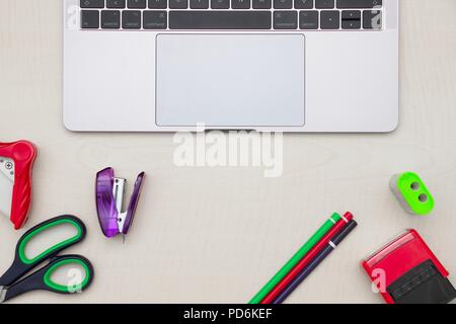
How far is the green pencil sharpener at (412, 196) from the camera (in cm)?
53.8
